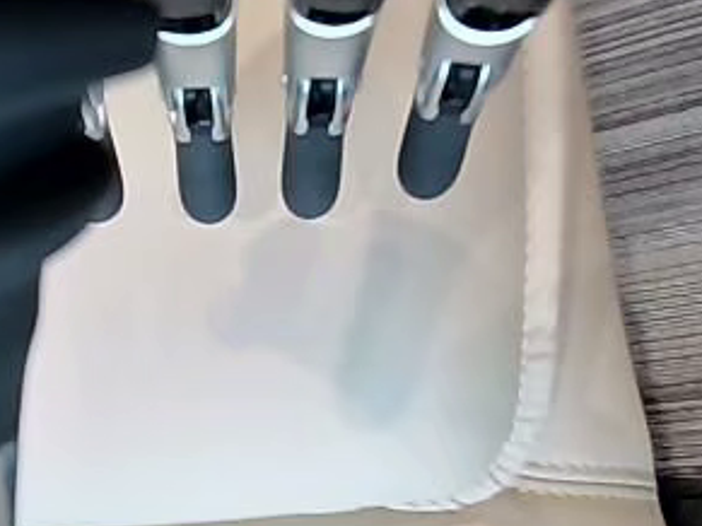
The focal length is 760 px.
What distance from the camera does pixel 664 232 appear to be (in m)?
0.638

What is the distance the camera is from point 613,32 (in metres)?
0.691

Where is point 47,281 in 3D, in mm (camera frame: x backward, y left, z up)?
(-239, 99, -5)

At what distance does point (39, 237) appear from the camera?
0.172 ft

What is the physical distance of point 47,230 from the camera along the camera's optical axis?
0.053m

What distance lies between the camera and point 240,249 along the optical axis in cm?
22.4

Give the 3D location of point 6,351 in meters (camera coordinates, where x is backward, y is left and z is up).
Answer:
(-0.055, 0.027, -0.007)

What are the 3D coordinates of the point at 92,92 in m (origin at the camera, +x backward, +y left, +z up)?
(-0.061, 0.021, 0.014)

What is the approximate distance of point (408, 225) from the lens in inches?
8.38

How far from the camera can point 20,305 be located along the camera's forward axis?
0.056m

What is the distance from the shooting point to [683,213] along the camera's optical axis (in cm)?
64.0

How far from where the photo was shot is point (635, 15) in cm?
69.0
